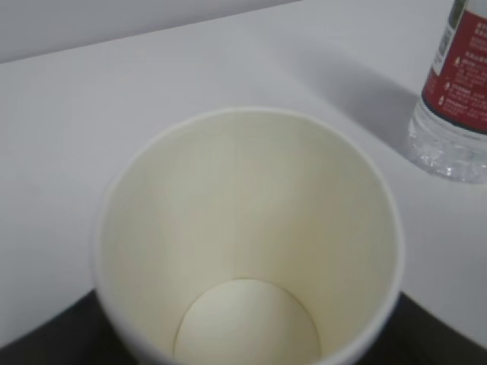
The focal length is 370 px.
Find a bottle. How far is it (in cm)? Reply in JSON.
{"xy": [447, 138], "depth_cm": 19.6}
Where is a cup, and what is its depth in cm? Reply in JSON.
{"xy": [249, 243], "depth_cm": 14.0}
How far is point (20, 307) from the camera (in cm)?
15.0
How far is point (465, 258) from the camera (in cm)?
16.8
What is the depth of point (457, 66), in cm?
17.8
